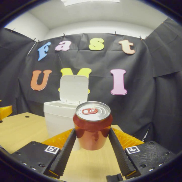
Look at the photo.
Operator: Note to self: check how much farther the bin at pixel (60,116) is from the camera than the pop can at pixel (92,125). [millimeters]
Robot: 223
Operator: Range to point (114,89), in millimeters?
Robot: 773
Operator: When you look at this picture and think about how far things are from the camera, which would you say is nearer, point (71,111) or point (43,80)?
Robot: point (71,111)
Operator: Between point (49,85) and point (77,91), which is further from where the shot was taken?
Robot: point (49,85)
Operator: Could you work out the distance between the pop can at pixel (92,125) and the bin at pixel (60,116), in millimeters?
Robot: 273
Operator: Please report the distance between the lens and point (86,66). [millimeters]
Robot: 862
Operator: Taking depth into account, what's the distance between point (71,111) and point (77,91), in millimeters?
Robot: 223
